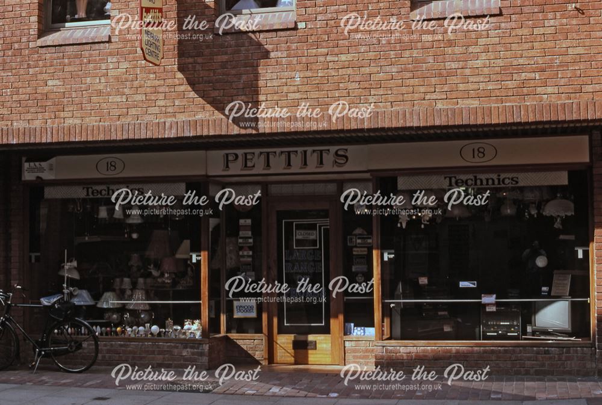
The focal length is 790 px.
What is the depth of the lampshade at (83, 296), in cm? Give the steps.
Opposite edges: (71, 301), (94, 301)
Actual size ~ 34.4 cm
Apparent size = 94 - 71 = 23 px
Depth = focal length * actual size / apparent size = 790 * 34.4 / 23 = 1181.6 cm
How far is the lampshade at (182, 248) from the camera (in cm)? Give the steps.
Opposite edges: (184, 239), (184, 258)
Actual size ~ 27.6 cm
Apparent size = 258 - 239 = 19 px
Depth = focal length * actual size / apparent size = 790 * 27.6 / 19 = 1147.6 cm
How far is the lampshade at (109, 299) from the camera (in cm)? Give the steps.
Opposite edges: (96, 304), (122, 304)
Actual size ~ 38.8 cm
Apparent size = 122 - 96 = 26 px
Depth = focal length * actual size / apparent size = 790 * 38.8 / 26 = 1178.9 cm
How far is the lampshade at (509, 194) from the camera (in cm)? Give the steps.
Opposite edges: (496, 193), (521, 193)
Actual size ~ 33.6 cm
Apparent size = 521 - 496 = 25 px
Depth = focal length * actual size / apparent size = 790 * 33.6 / 25 = 1061.8 cm
